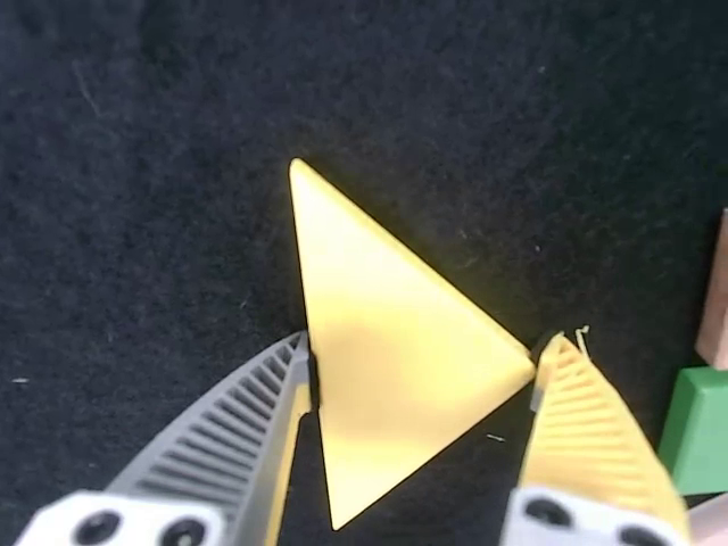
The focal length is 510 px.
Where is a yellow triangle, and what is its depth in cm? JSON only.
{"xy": [415, 364], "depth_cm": 11.8}
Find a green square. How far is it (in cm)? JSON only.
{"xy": [694, 446], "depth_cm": 12.5}
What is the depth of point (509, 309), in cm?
11.6
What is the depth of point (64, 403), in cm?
13.0
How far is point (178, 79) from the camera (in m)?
0.09
